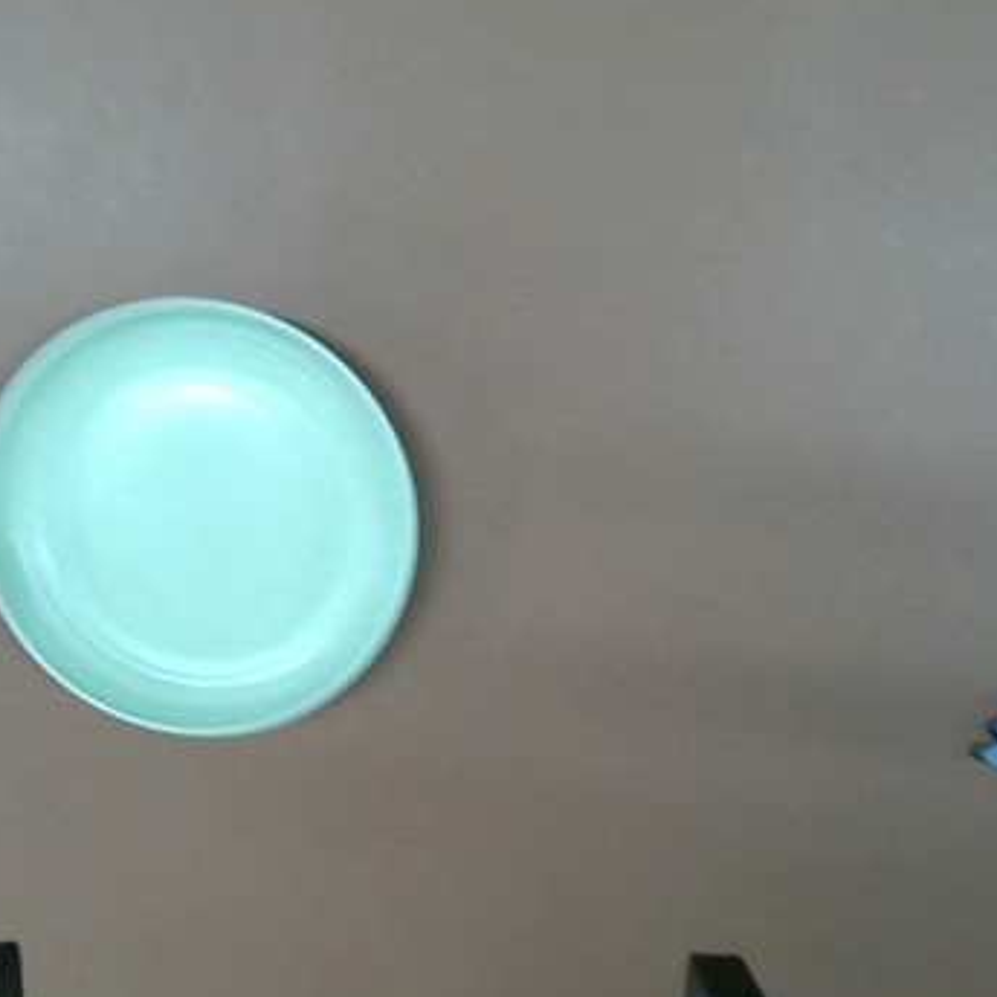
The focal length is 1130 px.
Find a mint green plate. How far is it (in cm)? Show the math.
Pixel: (195, 517)
Edges: (194, 299), (194, 734)
Span in pixels = 734 − 299 = 435 px
Real span ≈ 20.0 cm
Depth = focal length × real span / span in pixels = 1130 × 20.0 / 435 = 52.0 cm
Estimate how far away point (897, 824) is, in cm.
56.9
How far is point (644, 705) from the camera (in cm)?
55.4
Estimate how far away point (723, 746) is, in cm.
55.9
